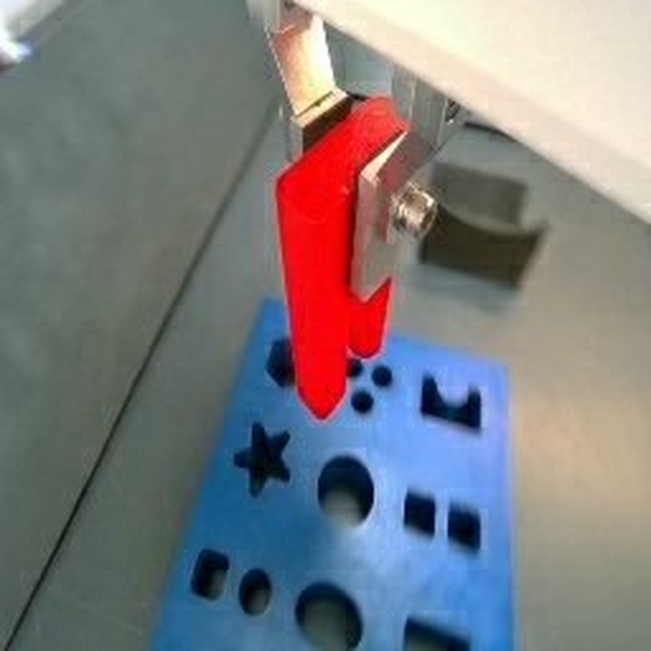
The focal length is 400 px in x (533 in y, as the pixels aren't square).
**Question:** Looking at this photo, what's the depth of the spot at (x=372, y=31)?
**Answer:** 0.083 m.

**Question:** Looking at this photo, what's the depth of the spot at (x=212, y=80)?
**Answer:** 0.506 m.

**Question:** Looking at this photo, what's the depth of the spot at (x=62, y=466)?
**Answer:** 0.330 m.

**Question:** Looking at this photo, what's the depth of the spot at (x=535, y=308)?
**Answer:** 0.443 m.

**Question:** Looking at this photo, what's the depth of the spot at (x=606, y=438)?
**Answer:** 0.374 m.

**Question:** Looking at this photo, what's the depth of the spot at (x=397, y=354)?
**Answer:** 0.353 m.

